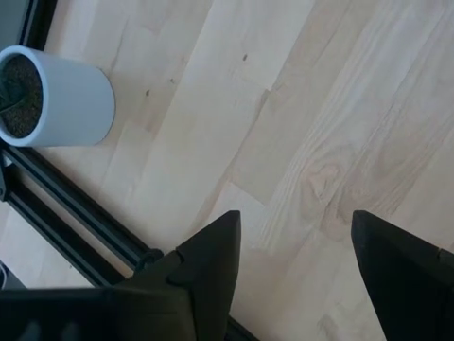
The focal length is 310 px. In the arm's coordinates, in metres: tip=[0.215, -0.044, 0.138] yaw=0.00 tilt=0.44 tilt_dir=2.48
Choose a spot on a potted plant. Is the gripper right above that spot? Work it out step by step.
Potted plant: pixel (43, 94)
Where the gripper would land: (349, 181)
Error right in the picture ~ -0.266 m
Error up in the picture ~ 0.077 m
Picture right, in the arm's axes = (cos(yaw), sin(yaw)) = (cos(0.00), sin(0.00)) = (1.000, 0.000)
Picture up, in the arm's axes = (-sin(yaw), cos(yaw)) = (0.000, 1.000)
Move = error right * picture right + error up * picture up = -0.266 * (1.000, 0.000) + 0.077 * (0.000, 1.000) = (-0.266, 0.077) m
Target = tip + move = (0.215, -0.044) + (-0.266, 0.077) = (-0.051, 0.033) m
Distance to move = sqrt((-0.266)**2 + 0.077**2) = 0.277 m
Lined up (within 0.02 m)? 0.277 >= 0.02, so no
